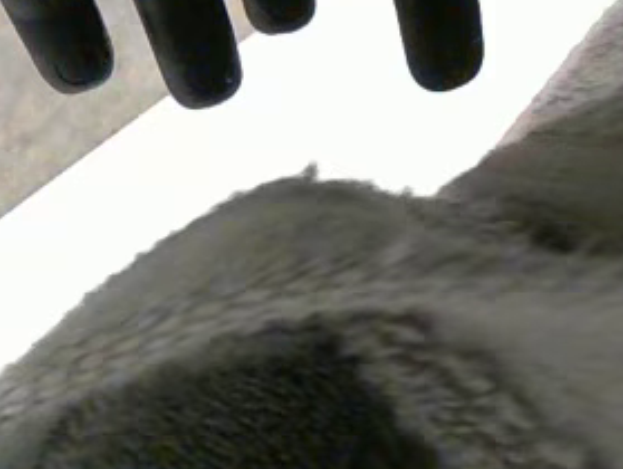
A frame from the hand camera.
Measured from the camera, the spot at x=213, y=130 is 48.2 cm away.
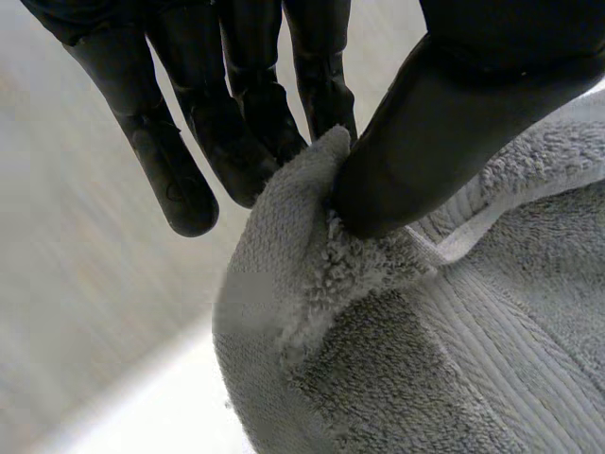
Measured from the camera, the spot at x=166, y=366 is 55.3 cm away.
